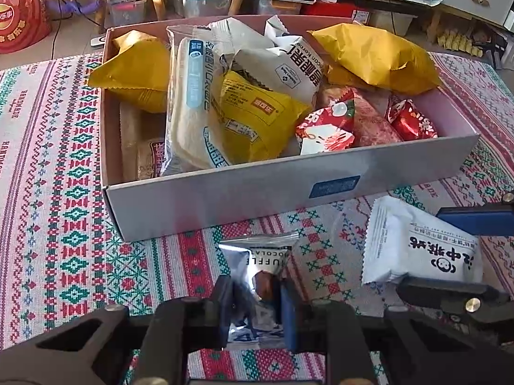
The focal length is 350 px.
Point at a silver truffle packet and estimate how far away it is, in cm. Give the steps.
Pixel: (259, 273)
Endpoints: (258, 235), (268, 348)
Span in the image = sqrt((268 - 258)^2 + (348 - 235)^2) = 113 px
Physical span: about 5.2 cm
Depth = focal length * physical span / span in the image = 350 * 5.2 / 113 = 16.1 cm
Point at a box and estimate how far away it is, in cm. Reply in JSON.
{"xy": [219, 203], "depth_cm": 18.3}
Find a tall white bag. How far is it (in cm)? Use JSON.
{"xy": [191, 105], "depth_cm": 17.8}
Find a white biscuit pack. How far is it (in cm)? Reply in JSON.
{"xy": [411, 248], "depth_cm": 16.7}
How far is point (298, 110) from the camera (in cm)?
22.3
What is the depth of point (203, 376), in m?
0.147
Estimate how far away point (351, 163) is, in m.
0.189
